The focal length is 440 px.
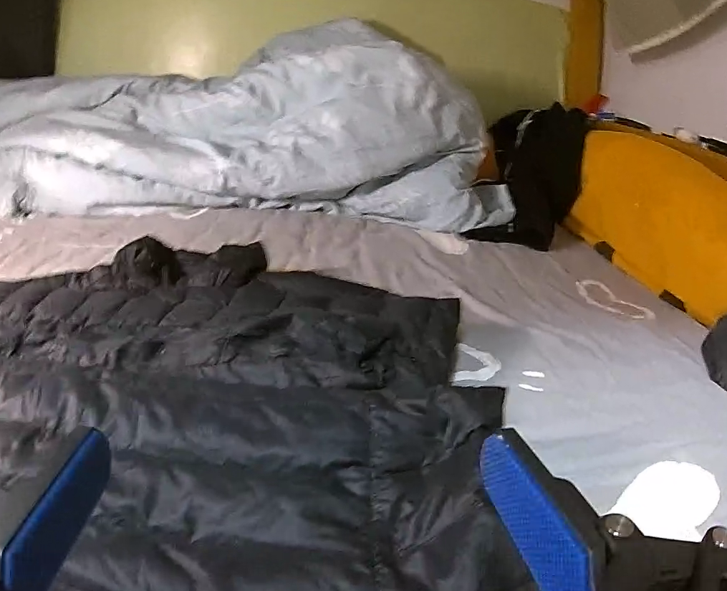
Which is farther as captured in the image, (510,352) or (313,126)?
(313,126)

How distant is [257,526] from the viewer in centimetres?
17.7

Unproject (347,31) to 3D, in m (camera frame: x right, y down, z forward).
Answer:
(-0.017, -0.605, 0.887)

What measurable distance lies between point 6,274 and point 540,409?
686 millimetres

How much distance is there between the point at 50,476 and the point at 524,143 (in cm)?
100.0

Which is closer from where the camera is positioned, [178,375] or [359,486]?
[359,486]

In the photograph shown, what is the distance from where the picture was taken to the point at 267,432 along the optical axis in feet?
0.717

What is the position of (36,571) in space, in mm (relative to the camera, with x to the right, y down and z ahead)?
(-58, 52, 53)

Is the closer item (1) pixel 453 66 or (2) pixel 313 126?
(2) pixel 313 126

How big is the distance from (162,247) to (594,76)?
120.3 cm

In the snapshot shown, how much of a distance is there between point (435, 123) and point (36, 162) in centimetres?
74.8

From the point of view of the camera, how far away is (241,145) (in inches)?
28.60

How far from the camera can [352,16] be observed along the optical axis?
955 millimetres

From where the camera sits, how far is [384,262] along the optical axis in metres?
0.600

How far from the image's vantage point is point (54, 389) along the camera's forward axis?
0.692 feet

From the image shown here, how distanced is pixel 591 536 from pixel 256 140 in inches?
30.64

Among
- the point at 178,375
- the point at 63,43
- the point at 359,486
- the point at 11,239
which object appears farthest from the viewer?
the point at 63,43

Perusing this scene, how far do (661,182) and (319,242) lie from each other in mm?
584

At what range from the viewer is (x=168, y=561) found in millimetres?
151

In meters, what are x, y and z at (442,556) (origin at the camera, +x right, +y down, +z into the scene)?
(0.039, 0.115, 0.171)

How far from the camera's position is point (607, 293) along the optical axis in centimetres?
59.4

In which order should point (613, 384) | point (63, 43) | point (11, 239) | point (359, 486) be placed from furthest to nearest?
1. point (63, 43)
2. point (11, 239)
3. point (613, 384)
4. point (359, 486)

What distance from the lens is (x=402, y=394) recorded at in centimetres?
25.3
